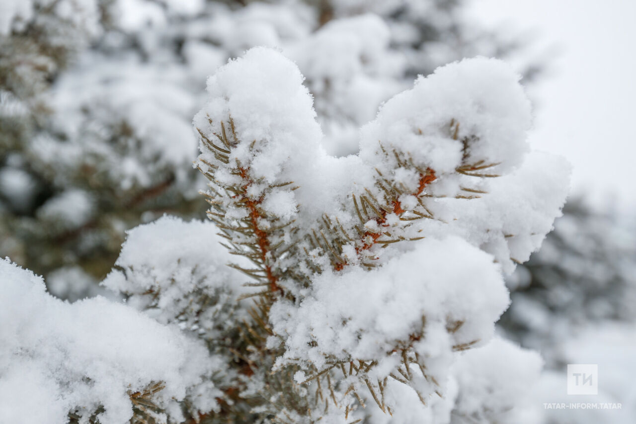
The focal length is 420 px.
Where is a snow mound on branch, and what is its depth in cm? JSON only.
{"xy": [396, 304], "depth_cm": 16.8}
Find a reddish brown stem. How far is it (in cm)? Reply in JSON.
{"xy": [259, 232], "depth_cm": 21.2}
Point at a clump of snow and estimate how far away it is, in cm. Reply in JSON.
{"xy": [455, 119], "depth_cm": 16.5}
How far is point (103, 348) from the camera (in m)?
0.197
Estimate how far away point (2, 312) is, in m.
0.179
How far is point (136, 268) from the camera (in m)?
0.239
